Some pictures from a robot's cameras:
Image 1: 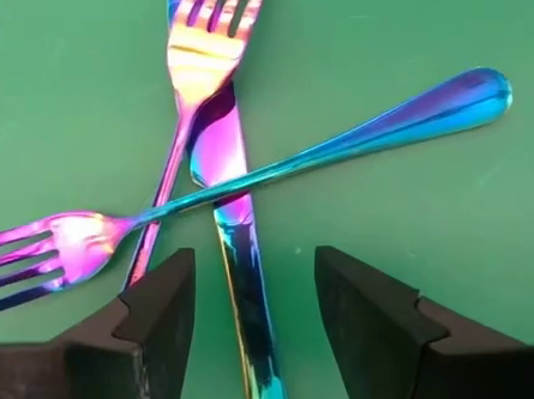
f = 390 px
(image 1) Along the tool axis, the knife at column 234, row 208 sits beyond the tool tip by 26 millimetres.
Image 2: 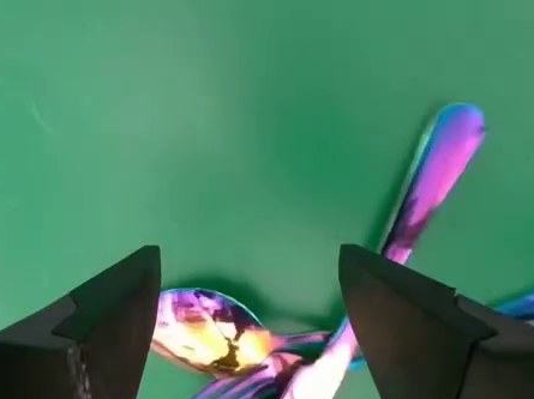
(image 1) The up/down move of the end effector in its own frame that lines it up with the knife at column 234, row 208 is 8 millimetres up.
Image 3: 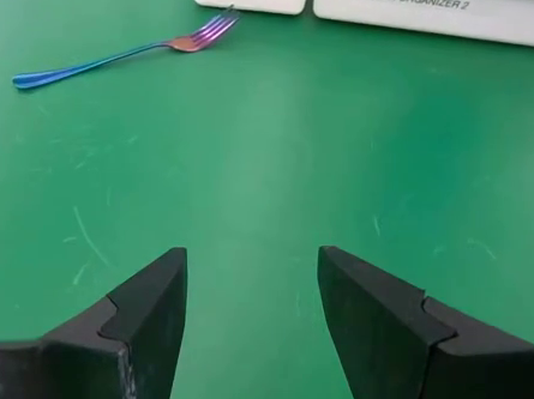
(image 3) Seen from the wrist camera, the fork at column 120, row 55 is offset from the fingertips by 99 millimetres to the left.
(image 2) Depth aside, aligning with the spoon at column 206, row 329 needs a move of 16 millimetres to the left and 62 millimetres down.
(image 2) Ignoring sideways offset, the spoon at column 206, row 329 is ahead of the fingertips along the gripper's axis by 53 millimetres.
